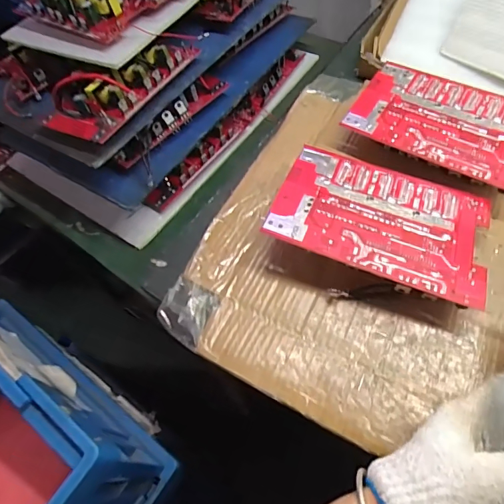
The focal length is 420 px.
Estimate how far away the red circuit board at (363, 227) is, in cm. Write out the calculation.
Edge pixels: (275, 195), (487, 270)
Real size ≈ 22.3 cm
Size in the image = √((487 − 275)² + (270 − 195)²) = 225 px
Distance = focal length × real size ÷ size in the image = 420 × 22.3 ÷ 225 = 41.6 cm
